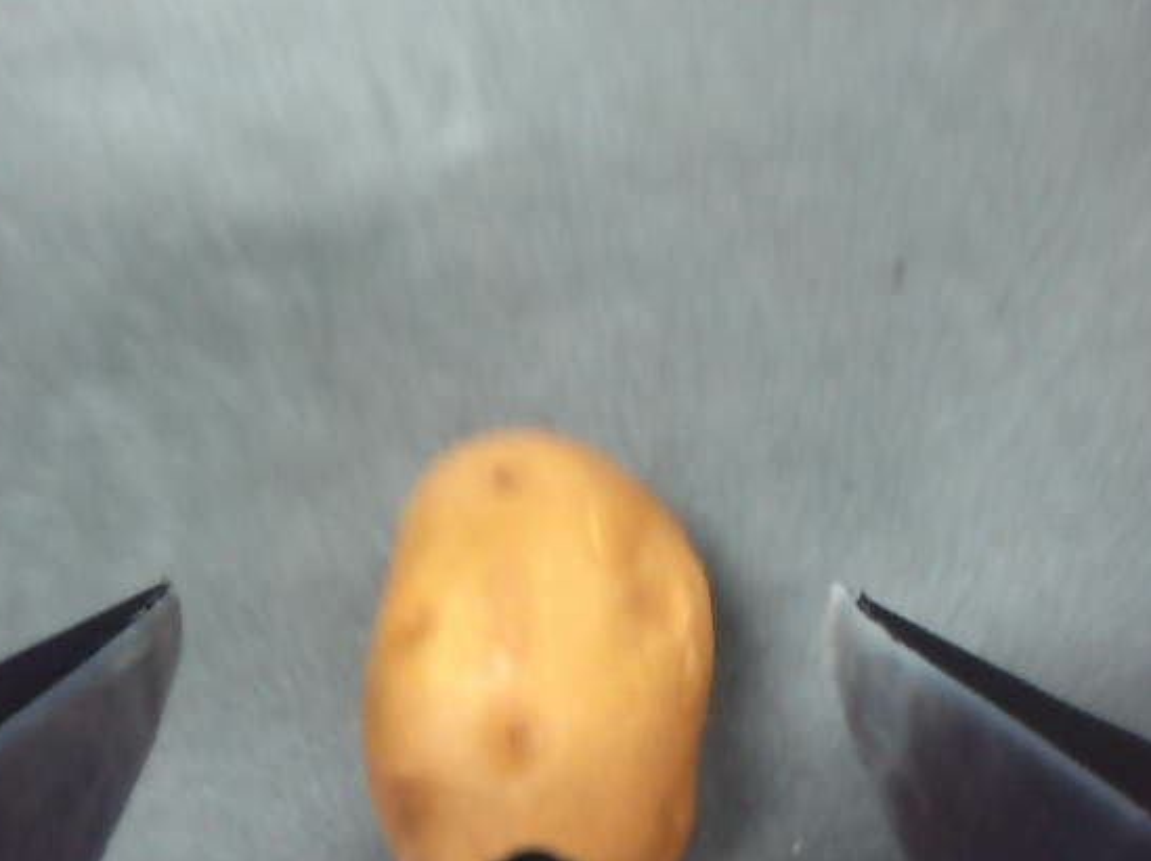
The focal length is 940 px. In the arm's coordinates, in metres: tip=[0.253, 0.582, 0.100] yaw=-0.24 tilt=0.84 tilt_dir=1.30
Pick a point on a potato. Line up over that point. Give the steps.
Potato: pixel (539, 671)
Spot straight below the gripper: (515, 645)
Offset right in the picture ≈ 0.004 m
Offset up in the picture ≈ -0.004 m
Picture right, in the arm's axes = (cos(yaw), sin(yaw)) = (cos(-0.24), sin(-0.24)) = (0.971, -0.238)
Picture up, in the arm's axes = (-sin(yaw), cos(yaw)) = (0.238, 0.971)
Move = offset right × picture right + offset up × picture up = 0.004 × (0.971, -0.238) + (-0.004) × (0.238, 0.971) = (0.003, -0.005) m
New position = tip + move = (0.253, 0.582) + (0.003, -0.005) = (0.256, 0.577) m
Distance to move = √(0.003² + (-0.005)²) = 0.006 m
Lined up before moving (within 0.02 m)? 0.006 < 0.02, so yes
